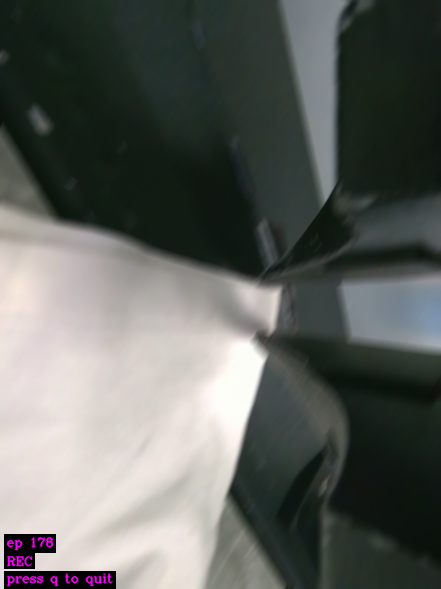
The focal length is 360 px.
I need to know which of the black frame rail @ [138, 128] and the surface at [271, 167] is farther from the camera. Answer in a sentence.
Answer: That would be the surface at [271, 167].
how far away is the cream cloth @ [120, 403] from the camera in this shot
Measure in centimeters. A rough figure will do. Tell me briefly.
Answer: 11 centimetres from the camera.
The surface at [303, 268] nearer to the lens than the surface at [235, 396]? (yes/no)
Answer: Yes.
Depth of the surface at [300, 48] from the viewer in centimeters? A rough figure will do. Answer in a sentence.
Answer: The surface at [300, 48] sits about 16 centimetres away.
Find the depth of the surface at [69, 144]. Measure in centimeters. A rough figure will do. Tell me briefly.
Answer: 9 centimetres or so.
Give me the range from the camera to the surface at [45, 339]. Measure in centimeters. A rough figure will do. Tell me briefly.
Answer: 9 centimetres or so.
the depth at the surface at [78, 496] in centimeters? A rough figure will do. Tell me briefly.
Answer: 10 centimetres, roughly.
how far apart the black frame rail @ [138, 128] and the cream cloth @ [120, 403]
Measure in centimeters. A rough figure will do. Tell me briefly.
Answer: Close to 8 centimetres.
